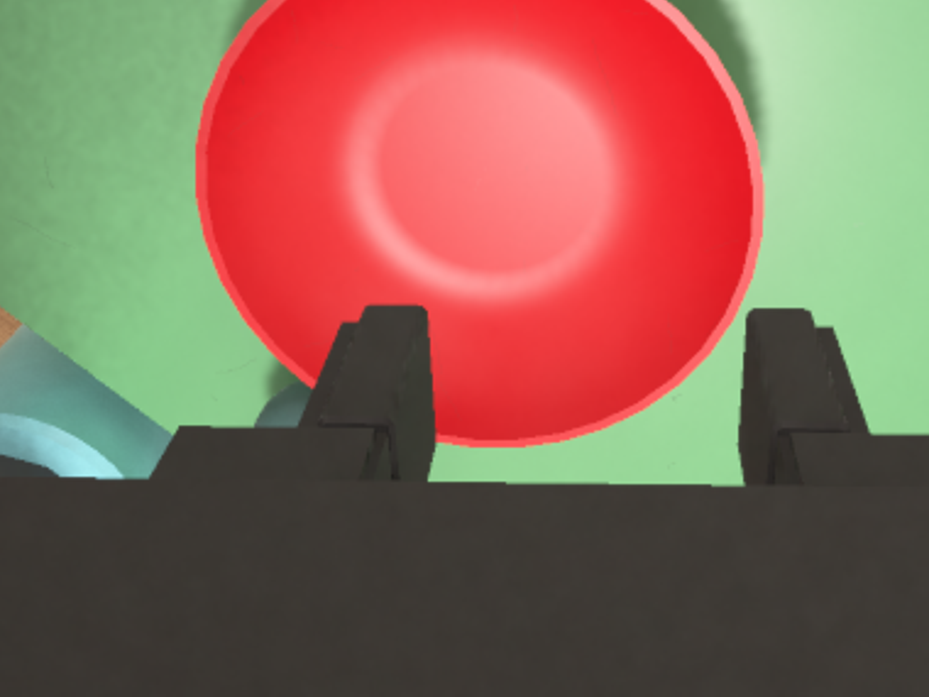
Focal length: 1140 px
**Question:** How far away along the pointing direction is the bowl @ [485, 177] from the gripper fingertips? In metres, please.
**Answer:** 0.199

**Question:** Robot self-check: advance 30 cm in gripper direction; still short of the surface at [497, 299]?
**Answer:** No.

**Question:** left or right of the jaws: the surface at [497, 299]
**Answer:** left

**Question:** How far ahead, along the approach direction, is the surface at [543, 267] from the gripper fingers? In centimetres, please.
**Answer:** 19.9

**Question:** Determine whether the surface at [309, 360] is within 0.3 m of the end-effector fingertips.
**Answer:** Yes.

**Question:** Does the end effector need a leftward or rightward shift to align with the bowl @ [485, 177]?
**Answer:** left

